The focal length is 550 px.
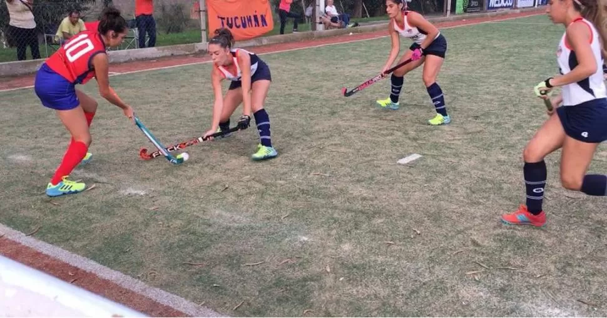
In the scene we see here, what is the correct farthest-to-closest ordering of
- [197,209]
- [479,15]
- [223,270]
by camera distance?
[479,15]
[197,209]
[223,270]

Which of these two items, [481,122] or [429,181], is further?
[481,122]

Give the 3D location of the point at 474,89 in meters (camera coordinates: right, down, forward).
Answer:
(2.58, -1.05, 8.30)

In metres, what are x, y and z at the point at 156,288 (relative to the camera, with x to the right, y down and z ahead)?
(-0.82, 0.72, 3.07)

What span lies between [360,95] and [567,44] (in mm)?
4844

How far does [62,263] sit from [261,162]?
7.36 feet

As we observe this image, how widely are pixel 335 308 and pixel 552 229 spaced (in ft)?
5.77

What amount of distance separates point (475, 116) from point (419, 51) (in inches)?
42.2

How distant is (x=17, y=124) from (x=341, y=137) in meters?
4.04

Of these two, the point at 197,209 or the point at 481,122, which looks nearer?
the point at 197,209

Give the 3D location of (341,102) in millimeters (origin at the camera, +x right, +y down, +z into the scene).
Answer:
(529, -791, 7695)

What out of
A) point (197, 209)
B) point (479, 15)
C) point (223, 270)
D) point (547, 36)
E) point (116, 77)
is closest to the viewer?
point (223, 270)

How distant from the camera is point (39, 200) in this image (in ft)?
14.5

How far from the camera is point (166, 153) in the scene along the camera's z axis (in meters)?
5.09

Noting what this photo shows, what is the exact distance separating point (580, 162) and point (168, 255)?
2612 millimetres

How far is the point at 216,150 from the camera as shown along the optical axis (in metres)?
5.69

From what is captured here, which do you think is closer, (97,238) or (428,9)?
(97,238)

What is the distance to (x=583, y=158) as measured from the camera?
3365 millimetres

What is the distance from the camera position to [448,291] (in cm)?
296

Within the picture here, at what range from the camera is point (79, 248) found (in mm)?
3572

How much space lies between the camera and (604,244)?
136 inches

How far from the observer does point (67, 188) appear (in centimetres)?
450

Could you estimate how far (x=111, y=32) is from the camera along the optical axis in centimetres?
437
